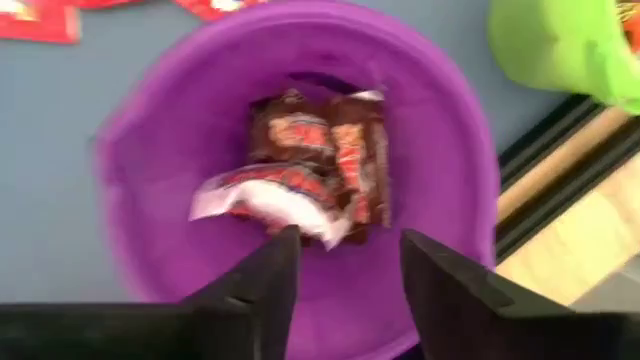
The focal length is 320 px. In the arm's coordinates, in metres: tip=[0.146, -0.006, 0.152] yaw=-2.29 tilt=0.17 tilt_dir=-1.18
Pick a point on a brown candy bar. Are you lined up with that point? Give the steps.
Brown candy bar: pixel (290, 130)
Where the gripper would land: (320, 165)
Offset right in the picture ≈ -0.021 m
Offset up in the picture ≈ 0.032 m
Picture right, in the arm's axes = (cos(yaw), sin(yaw)) = (cos(-2.29), sin(-2.29)) = (-0.659, -0.752)
Picture up, in the arm's axes = (-sin(yaw), cos(yaw)) = (0.752, -0.659)
Move = offset right * picture right + offset up * picture up = -0.021 * (-0.659, -0.752) + 0.032 * (0.752, -0.659) = (0.038, -0.005) m
Goal = tip + move = (0.146, -0.006) + (0.038, -0.005) = (0.184, -0.011) m
Length of the move = sqrt(0.038^2 + (-0.005)^2) = 0.038 m
Lined up (within 0.02 m)? 0.038 >= 0.02, so no
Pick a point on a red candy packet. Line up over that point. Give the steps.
Red candy packet: pixel (38, 20)
Where the gripper would land: (320, 165)
Offset right in the picture ≈ -0.192 m
Offset up in the picture ≈ 0.103 m
Picture right, in the arm's axes = (cos(yaw), sin(yaw)) = (cos(-2.29), sin(-2.29)) = (-0.659, -0.752)
Picture up, in the arm's axes = (-sin(yaw), cos(yaw)) = (0.752, -0.659)
Move = offset right * picture right + offset up * picture up = -0.192 * (-0.659, -0.752) + 0.103 * (0.752, -0.659) = (0.204, 0.077) m
Goal = tip + move = (0.146, -0.006) + (0.204, 0.077) = (0.350, 0.071) m
Length of the move = sqrt(0.204^2 + 0.077^2) = 0.218 m
Already lined up (within 0.02 m)? 0.218 >= 0.02, so no
